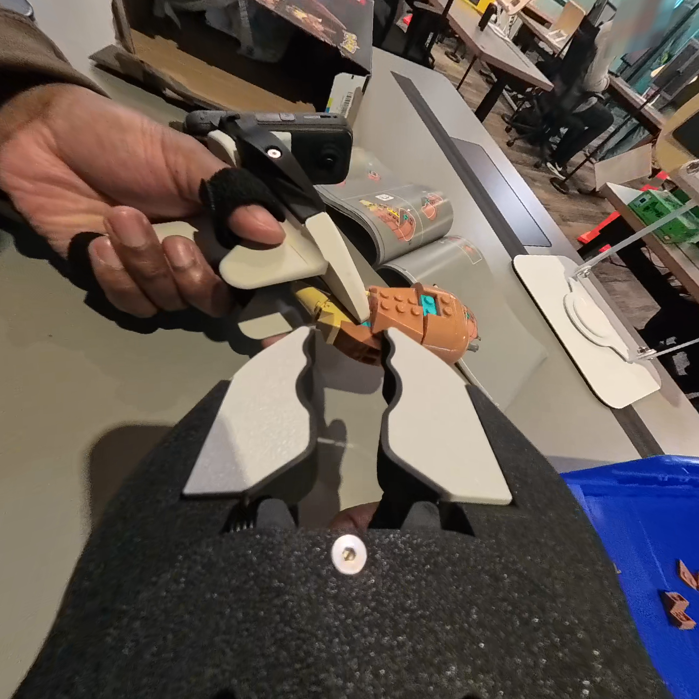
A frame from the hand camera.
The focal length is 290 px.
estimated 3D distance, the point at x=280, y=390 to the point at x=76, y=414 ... 14.6 centimeters
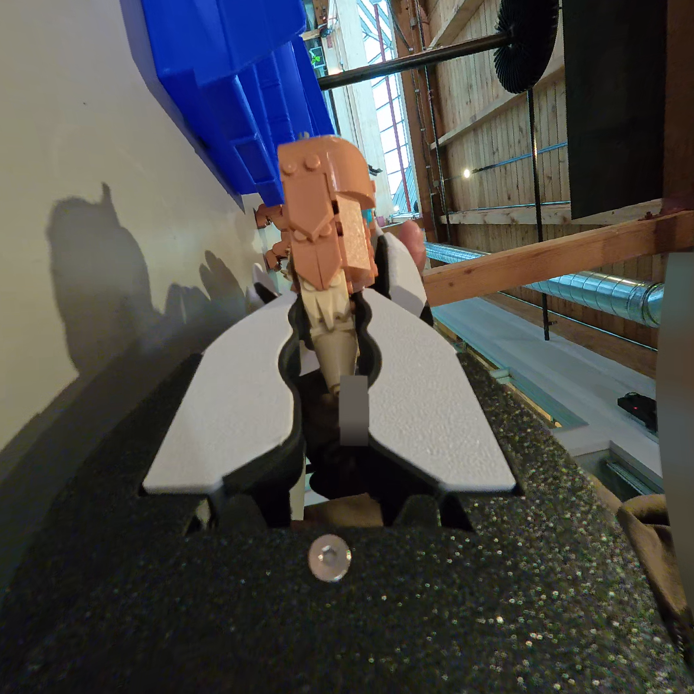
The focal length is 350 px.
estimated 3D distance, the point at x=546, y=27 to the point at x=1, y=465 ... 187.4 centimeters
